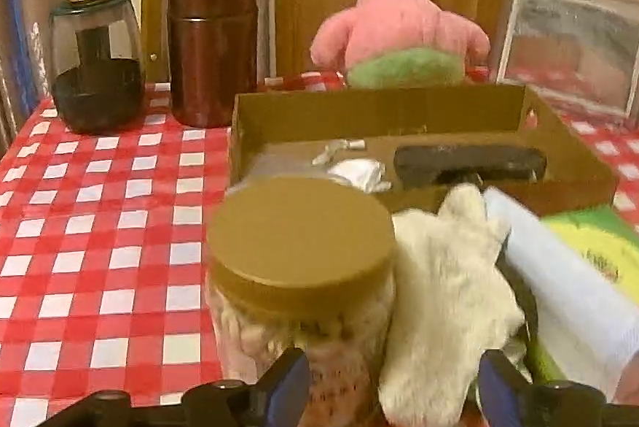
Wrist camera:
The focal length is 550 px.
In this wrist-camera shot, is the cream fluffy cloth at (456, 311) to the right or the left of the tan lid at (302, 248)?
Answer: Right
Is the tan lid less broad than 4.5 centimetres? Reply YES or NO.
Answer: NO
